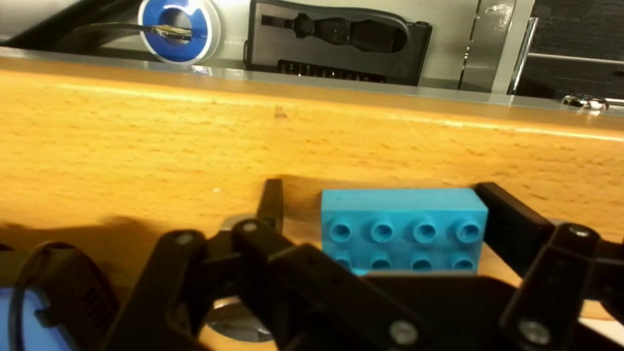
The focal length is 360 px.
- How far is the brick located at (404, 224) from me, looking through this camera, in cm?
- The depth is 14.1 cm.
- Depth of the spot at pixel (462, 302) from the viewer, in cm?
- Roughly 8.6 cm.
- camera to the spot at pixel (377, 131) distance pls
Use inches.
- Somewhere near 5.9 in.
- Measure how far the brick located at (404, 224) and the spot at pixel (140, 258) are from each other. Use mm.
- ~138 mm
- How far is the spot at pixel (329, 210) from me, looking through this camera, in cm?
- Maybe 14.2 cm.
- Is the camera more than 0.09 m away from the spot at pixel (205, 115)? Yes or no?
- Yes
